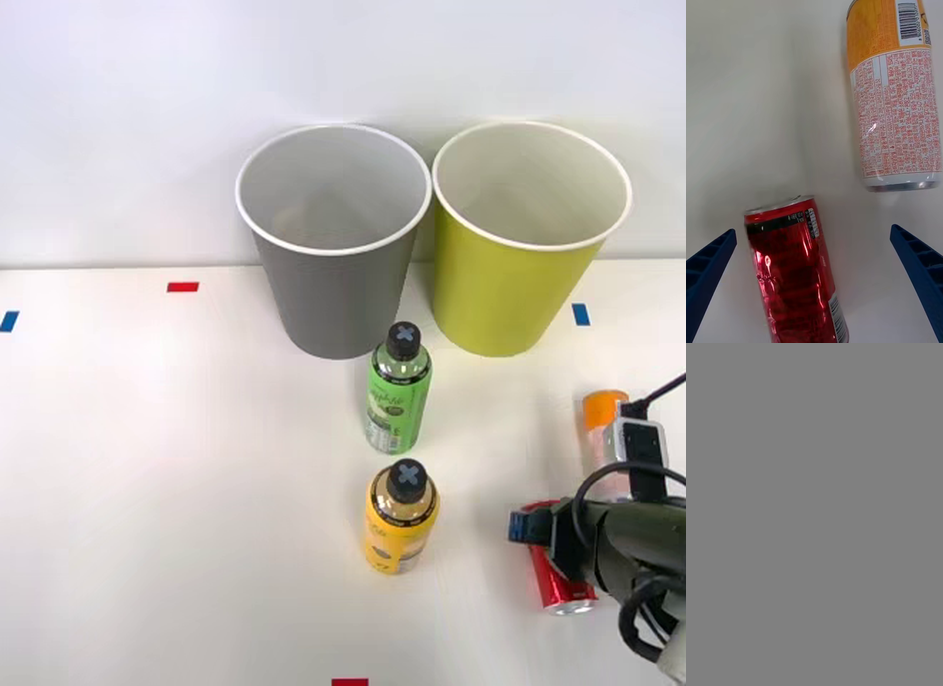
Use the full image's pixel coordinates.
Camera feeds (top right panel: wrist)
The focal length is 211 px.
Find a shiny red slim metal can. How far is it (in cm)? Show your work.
Position in the image: (795, 273)
Opposite edges: (759, 284), (830, 267)
Size in pixels = √((830 - 759)² + (284 - 267)²) = 73 px
Physical size ≈ 4.6 cm
Distance = focal length × physical size / size in pixels = 211 × 4.6 / 73 = 13.3 cm
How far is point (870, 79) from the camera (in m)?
0.136
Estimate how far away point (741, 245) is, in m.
0.176
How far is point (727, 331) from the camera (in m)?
0.172
